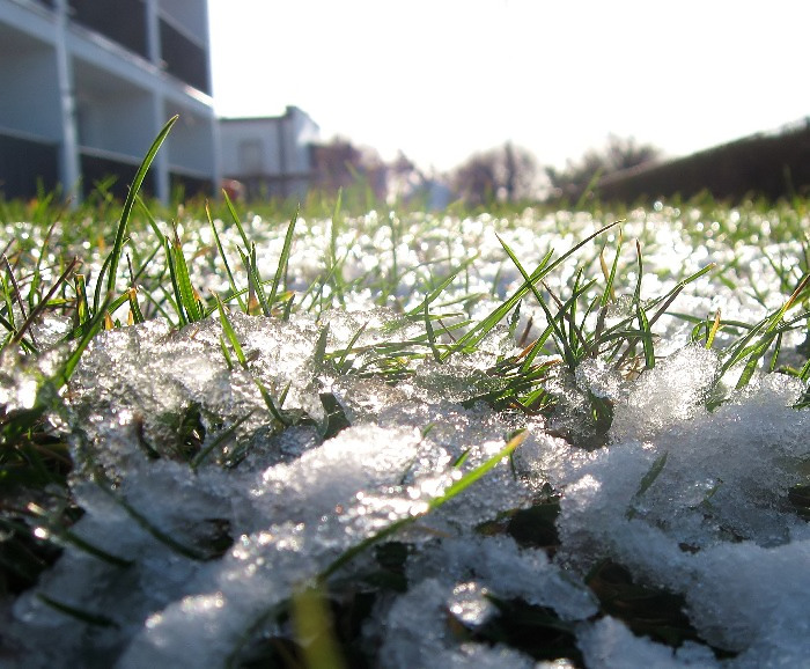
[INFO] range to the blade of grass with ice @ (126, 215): 13.3 inches
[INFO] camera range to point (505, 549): 12.9 inches
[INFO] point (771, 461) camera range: 13.2 inches
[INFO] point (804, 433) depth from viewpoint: 13.2 inches
